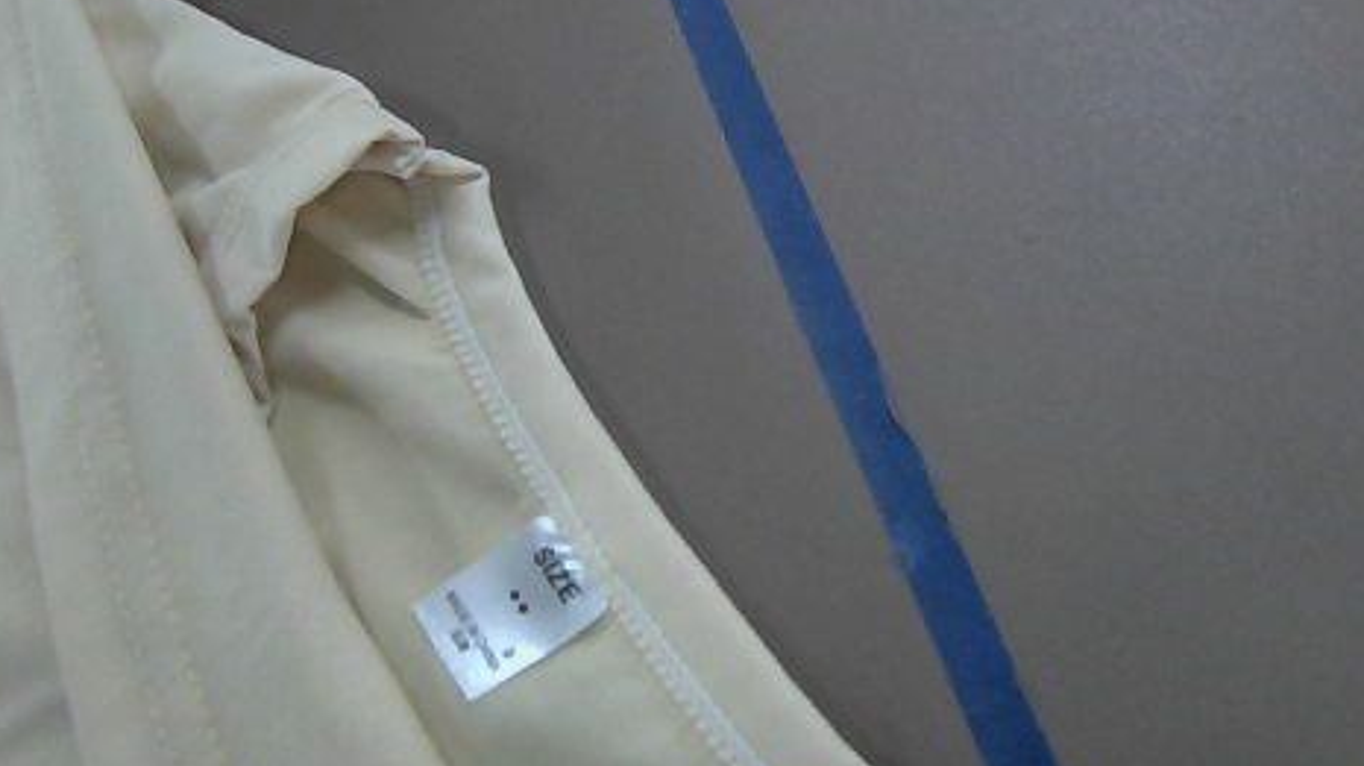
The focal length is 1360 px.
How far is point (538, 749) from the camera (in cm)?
21.5
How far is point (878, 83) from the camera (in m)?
0.251
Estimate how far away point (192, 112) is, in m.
0.276
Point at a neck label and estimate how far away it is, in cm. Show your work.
Location: (511, 611)
Endpoints: (440, 656), (579, 563)
Apparent span = √((579 − 440)² + (656 − 563)²) = 167 px
Physical span ≈ 2.7 cm
Depth = focal length × physical span / apparent span = 1360 × 2.7 / 167 = 22.0 cm
